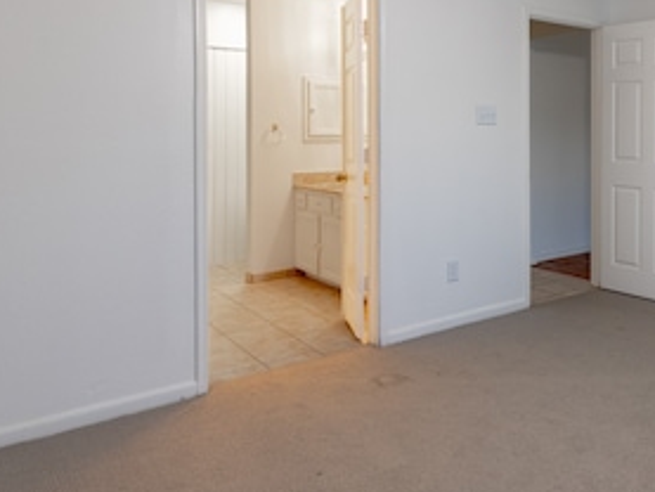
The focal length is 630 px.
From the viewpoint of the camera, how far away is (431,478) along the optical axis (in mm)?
2282

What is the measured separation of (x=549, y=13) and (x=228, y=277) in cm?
348

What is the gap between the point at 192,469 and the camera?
2.52m

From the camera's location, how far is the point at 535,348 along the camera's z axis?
3.46 m

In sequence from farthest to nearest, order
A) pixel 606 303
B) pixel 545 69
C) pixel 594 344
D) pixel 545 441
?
1. pixel 545 69
2. pixel 606 303
3. pixel 594 344
4. pixel 545 441

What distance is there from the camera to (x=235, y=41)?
613cm

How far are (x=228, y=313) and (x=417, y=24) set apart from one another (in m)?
2.35

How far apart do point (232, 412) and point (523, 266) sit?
2.19 m

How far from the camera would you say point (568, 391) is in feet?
9.44

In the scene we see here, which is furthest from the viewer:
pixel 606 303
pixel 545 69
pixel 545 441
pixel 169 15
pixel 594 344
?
pixel 545 69

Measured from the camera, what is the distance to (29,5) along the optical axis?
269 centimetres

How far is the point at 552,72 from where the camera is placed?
6036 millimetres

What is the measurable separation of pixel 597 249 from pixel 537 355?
1.78 metres

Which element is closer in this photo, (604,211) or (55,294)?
(55,294)

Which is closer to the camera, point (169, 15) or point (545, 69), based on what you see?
point (169, 15)

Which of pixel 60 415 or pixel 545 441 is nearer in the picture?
pixel 545 441

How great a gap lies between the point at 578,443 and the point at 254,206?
3666 millimetres

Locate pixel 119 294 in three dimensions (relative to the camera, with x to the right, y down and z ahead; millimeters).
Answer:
(-840, 187, 2996)

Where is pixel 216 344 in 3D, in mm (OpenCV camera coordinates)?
(-588, 547, 3982)

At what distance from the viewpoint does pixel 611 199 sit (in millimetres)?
4531

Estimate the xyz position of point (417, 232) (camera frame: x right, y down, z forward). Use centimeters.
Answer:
(56, -8, 374)

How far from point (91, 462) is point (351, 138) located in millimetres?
2118

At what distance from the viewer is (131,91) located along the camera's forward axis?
290 centimetres
